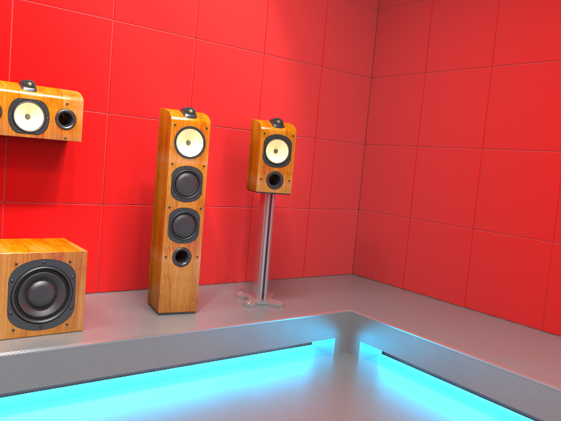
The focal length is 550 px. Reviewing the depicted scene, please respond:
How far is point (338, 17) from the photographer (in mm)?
3910

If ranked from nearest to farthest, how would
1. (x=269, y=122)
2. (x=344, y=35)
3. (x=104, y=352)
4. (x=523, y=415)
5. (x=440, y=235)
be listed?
(x=104, y=352) → (x=523, y=415) → (x=269, y=122) → (x=440, y=235) → (x=344, y=35)

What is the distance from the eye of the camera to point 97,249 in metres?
3.07

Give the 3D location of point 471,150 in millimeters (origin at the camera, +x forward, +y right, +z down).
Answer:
(3500, 1200, -377)

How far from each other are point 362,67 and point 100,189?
2.15 meters

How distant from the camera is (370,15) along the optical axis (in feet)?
13.5

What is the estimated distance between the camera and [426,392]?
2750 millimetres

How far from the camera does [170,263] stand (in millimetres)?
2771

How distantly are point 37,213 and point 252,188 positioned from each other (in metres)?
1.14

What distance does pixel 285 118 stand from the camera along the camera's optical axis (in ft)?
12.3

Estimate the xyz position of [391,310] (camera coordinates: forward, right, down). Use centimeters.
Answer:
(329, 66, 59)

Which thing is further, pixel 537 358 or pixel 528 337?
pixel 528 337

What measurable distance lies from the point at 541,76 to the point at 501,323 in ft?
4.66

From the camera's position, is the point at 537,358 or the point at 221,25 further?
the point at 221,25

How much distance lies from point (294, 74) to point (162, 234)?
1590mm

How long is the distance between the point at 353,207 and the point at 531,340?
167 cm

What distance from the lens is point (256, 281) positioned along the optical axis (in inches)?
126

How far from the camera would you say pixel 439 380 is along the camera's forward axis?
2.92 m

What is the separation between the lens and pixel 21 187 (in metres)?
2.79

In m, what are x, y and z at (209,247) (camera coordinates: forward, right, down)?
(3.50, -0.45, 0.23)

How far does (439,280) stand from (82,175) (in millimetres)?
2325

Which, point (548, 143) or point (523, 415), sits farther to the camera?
point (548, 143)

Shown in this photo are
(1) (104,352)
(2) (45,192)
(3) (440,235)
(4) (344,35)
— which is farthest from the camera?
(4) (344,35)
